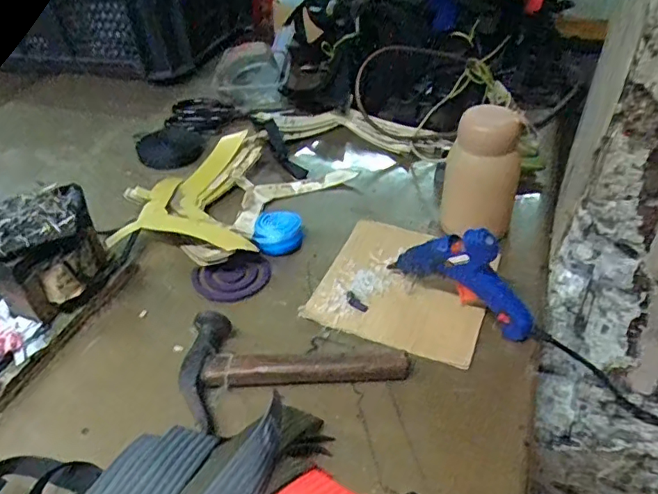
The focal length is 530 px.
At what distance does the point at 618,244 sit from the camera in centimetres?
40.4

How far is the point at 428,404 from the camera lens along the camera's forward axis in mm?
426

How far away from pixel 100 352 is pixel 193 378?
11.1 cm

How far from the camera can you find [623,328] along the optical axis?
1.461 feet

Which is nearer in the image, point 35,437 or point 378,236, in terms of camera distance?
point 35,437

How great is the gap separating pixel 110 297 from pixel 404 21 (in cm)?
65.1

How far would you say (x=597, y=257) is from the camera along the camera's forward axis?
44.9cm

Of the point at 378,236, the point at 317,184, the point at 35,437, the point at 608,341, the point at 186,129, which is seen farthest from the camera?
the point at 186,129

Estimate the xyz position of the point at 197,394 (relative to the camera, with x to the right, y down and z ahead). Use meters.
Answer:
(-0.104, 0.117, 0.422)

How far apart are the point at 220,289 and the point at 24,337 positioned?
6.90 inches

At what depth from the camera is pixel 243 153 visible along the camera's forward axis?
2.268ft

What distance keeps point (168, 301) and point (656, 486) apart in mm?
531

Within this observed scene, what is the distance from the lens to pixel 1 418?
1.396 ft

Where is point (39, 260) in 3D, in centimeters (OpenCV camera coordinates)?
(-24.4, 1.1, 45.2)

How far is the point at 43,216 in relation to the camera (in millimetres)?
455

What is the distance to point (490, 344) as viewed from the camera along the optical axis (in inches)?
18.52

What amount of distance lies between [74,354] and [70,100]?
0.684 m

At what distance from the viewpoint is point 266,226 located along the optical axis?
577 mm

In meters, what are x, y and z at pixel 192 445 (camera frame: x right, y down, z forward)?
(-0.095, 0.137, 0.369)

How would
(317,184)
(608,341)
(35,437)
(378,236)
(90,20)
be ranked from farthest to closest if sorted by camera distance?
(90,20) > (317,184) > (378,236) > (608,341) > (35,437)

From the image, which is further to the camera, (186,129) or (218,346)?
(186,129)

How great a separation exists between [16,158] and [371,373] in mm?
659

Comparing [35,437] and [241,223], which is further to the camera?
[241,223]
